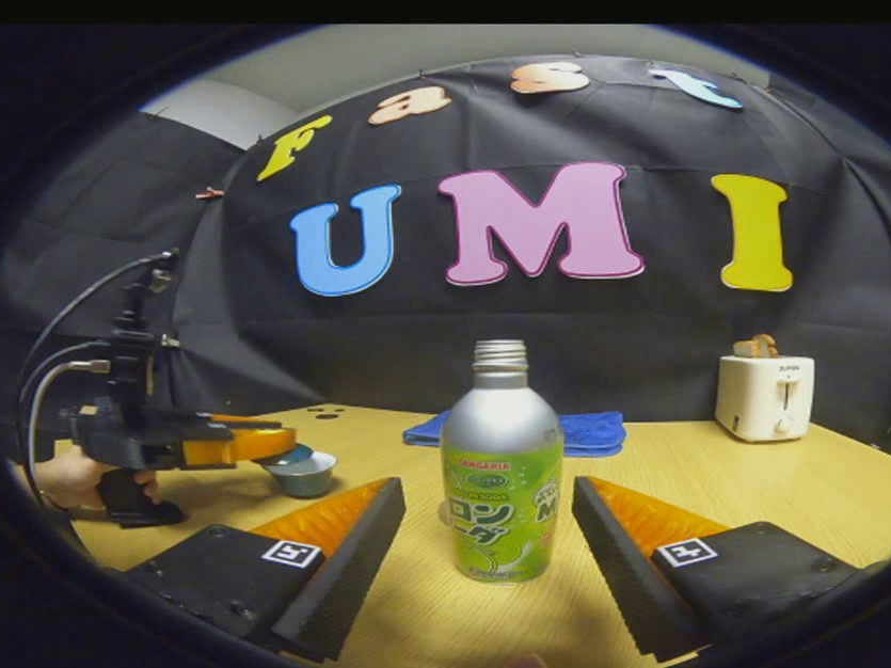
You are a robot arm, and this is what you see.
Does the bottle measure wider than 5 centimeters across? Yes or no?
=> Yes.
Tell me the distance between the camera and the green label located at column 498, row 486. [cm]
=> 17.3 centimeters.
